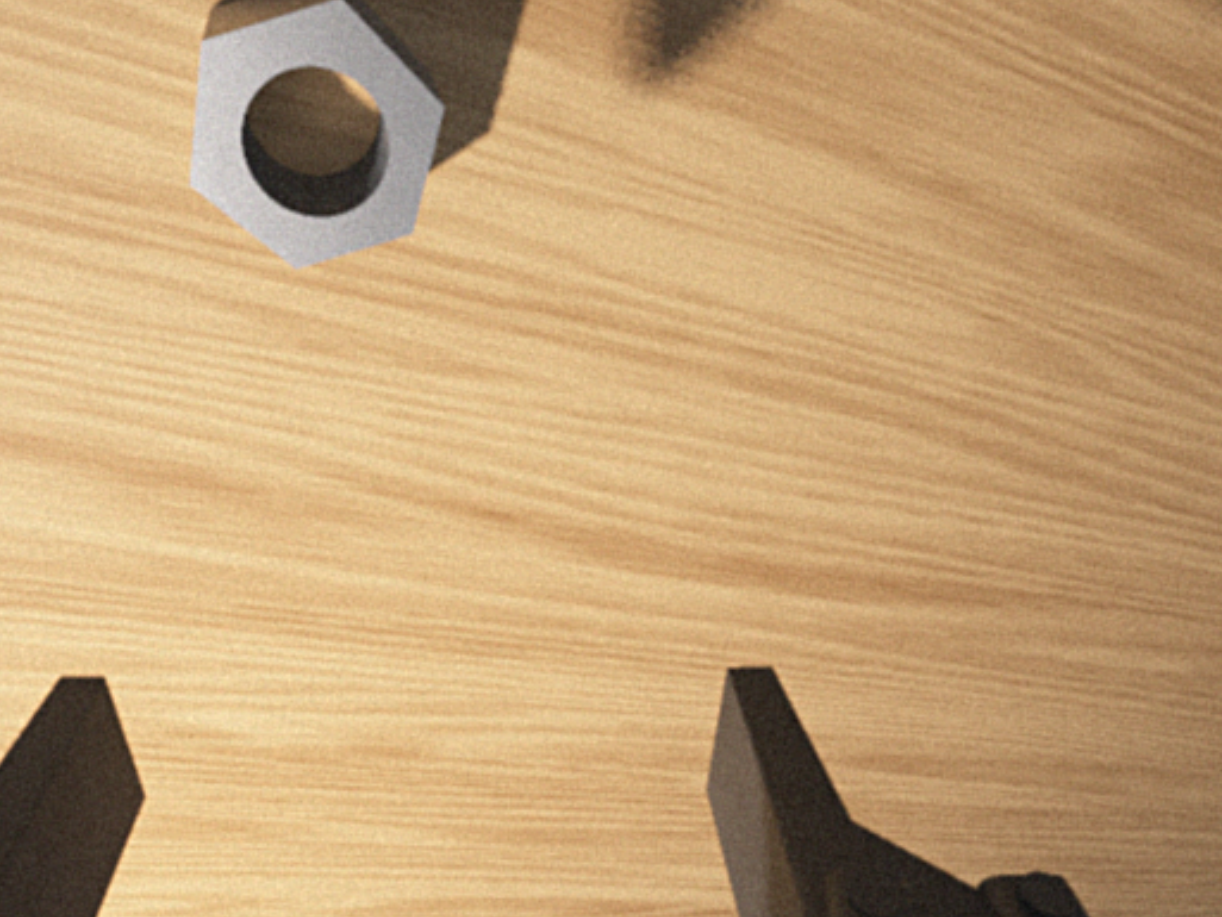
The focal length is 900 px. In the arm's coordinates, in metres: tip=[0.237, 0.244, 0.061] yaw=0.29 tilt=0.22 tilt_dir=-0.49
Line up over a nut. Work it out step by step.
Nut: at (287, 194)
Spot straight below the gripper: (365, 312)
Gap right in the image: about -0.011 m
Gap up in the image: about 0.032 m
Image right, in the arm's axes = (cos(yaw), sin(yaw)) = (cos(0.29), sin(0.29)) = (0.958, 0.286)
Image up, in the arm's axes = (-sin(yaw), cos(yaw)) = (-0.286, 0.958)
Move = gap right * image right + gap up * image up = -0.011 * (0.958, 0.286) + 0.032 * (-0.286, 0.958) = (-0.020, 0.028) m
Target = tip + move = (0.237, 0.244) + (-0.020, 0.028) = (0.217, 0.272) m
Distance to move = sqrt((-0.020)^2 + 0.028^2) = 0.034 m
Lined up before the move (within 0.02 m)? 0.034 >= 0.02, so no
